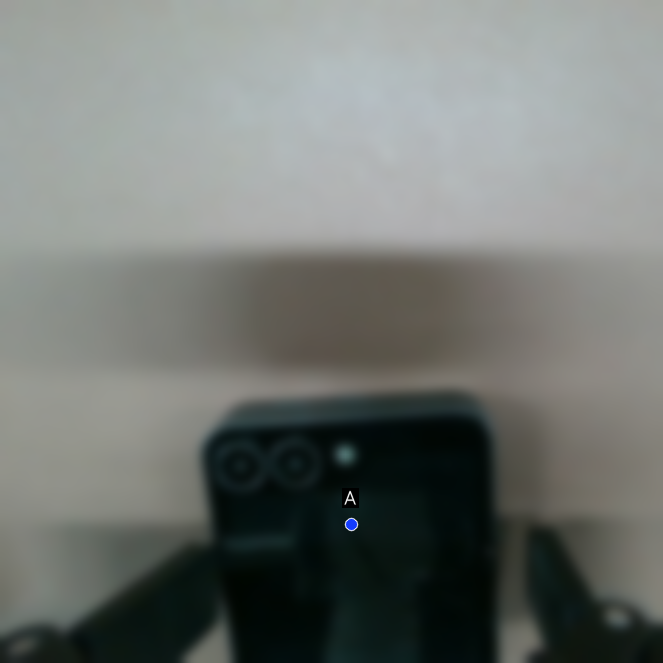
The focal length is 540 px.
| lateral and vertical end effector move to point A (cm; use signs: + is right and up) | -0.2, 2.0 |
